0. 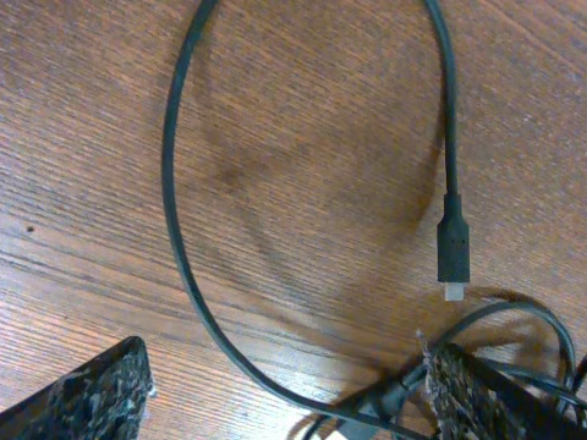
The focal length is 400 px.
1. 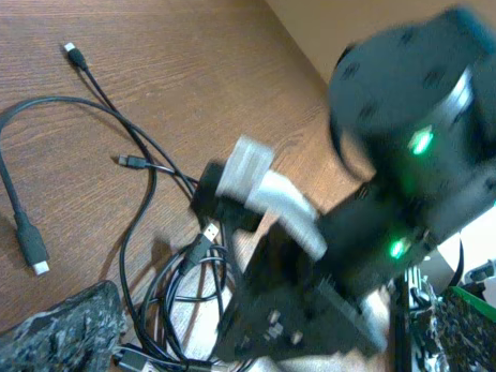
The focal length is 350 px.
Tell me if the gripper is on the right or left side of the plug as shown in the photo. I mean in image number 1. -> Right
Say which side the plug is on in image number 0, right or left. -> Right
